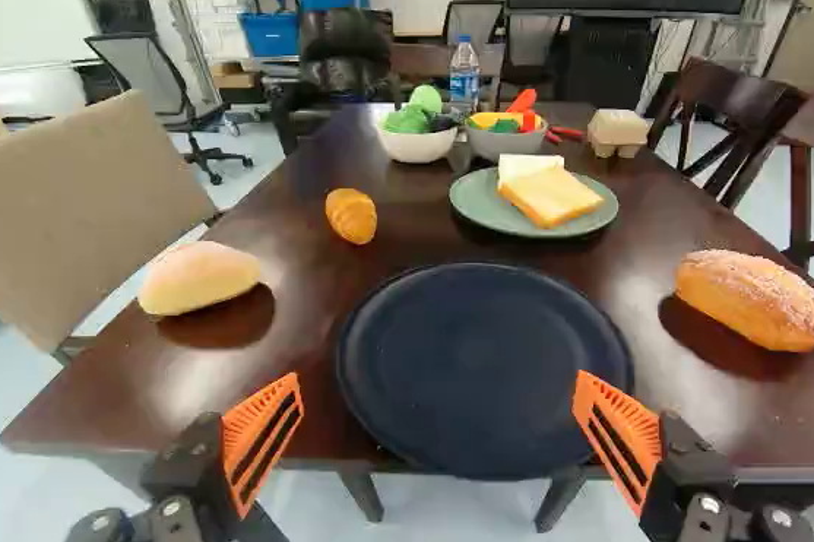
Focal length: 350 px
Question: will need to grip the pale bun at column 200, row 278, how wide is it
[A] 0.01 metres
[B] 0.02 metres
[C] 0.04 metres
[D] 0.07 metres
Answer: D

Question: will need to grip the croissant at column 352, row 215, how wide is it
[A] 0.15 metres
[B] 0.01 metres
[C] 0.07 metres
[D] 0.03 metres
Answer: C

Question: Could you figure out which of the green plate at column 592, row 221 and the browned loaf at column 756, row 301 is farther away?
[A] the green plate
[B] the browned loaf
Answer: A

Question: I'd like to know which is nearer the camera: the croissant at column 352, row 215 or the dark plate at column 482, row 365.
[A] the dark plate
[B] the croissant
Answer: A

